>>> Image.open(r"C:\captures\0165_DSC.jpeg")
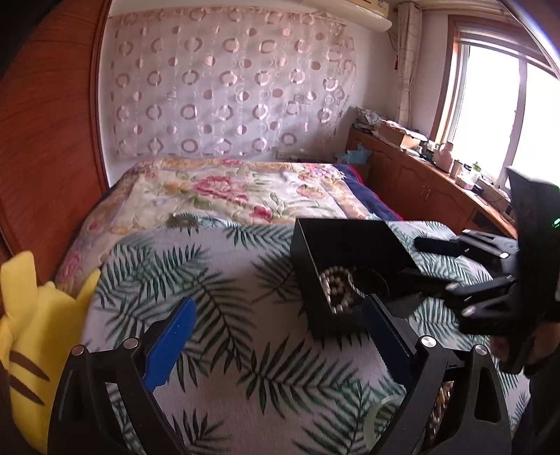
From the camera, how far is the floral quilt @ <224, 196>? 3 feet
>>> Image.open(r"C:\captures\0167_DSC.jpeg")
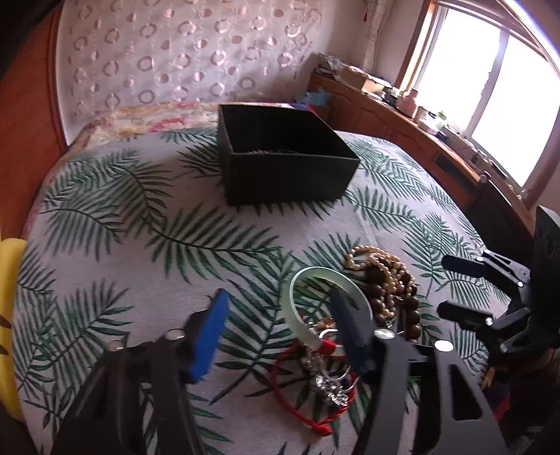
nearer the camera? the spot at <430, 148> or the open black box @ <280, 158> the open black box @ <280, 158>
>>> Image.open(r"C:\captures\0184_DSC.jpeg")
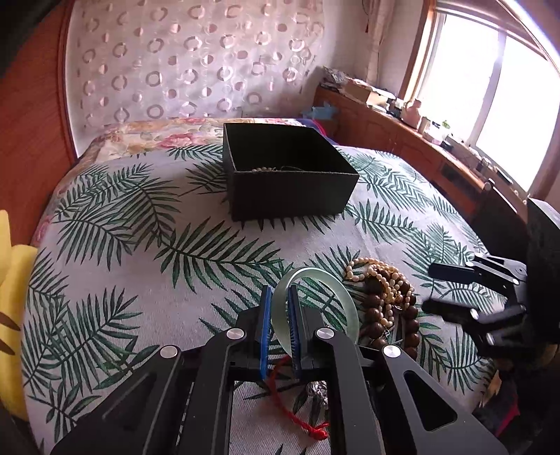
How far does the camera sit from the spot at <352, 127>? 5 feet
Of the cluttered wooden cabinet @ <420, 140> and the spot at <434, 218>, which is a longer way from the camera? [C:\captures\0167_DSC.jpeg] the cluttered wooden cabinet @ <420, 140>
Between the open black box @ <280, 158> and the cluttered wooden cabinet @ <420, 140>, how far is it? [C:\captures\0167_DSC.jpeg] 5 feet
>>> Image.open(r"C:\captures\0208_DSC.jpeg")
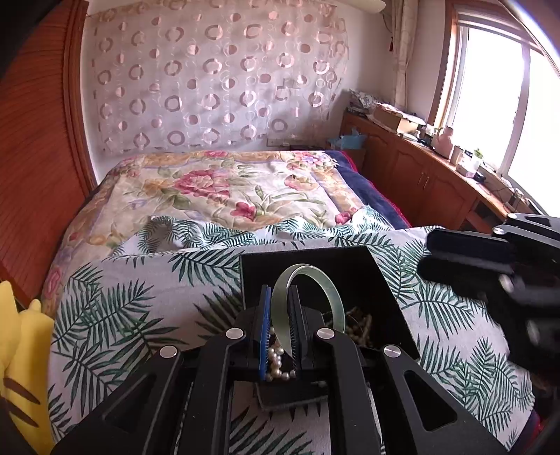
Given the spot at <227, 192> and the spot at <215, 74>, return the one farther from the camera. the spot at <215, 74>
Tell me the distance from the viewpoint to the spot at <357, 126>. 6 feet
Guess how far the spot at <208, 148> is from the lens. 6 feet
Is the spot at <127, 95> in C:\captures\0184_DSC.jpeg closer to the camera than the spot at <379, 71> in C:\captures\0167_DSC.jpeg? yes
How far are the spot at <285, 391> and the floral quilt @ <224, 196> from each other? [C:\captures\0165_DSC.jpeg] 3 feet
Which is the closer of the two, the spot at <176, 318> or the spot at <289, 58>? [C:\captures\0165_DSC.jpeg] the spot at <176, 318>
